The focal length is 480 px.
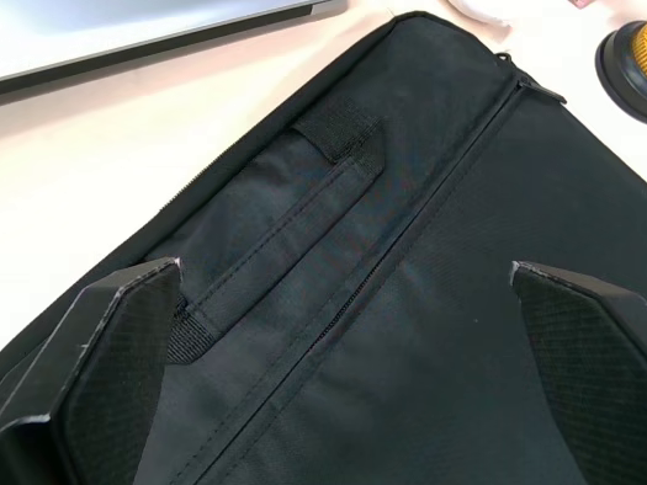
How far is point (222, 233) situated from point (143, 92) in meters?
0.103

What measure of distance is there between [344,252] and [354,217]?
19 mm

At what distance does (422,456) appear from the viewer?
208 millimetres

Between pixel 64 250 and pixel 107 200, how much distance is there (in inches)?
1.24

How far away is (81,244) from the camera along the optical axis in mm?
221

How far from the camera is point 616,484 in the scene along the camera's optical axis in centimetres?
7.3

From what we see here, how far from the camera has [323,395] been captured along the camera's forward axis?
208 millimetres

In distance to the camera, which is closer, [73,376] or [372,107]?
[73,376]

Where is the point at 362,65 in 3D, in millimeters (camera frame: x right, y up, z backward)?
(22, 100, -272)

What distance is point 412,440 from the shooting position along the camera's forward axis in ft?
0.687

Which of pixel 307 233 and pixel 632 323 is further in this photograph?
pixel 307 233

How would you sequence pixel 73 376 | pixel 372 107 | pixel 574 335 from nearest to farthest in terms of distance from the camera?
1. pixel 73 376
2. pixel 574 335
3. pixel 372 107

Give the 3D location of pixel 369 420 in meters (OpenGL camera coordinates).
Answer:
(0.019, -0.076, -0.209)

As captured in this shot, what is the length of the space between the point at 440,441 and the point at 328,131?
0.509 ft

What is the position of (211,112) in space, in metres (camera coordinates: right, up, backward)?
(-0.063, 0.072, -0.266)

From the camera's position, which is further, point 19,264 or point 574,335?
point 19,264

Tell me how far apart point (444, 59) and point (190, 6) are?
149 millimetres

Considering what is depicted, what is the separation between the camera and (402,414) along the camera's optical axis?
213mm

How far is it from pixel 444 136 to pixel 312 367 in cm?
14.4

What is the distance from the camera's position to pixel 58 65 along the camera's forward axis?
236mm

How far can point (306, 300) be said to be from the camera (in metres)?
0.222

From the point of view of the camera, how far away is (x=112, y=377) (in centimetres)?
6.8

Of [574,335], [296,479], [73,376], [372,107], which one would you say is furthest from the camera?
[372,107]
